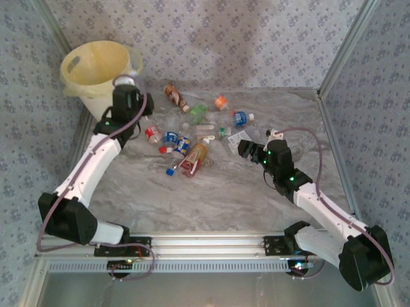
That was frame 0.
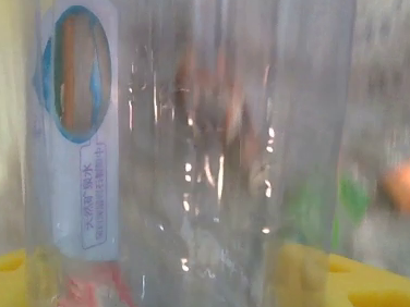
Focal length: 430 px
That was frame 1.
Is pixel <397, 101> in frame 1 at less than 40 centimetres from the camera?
nope
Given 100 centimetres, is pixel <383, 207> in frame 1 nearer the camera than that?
yep
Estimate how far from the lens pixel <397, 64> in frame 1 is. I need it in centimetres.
51.5 centimetres
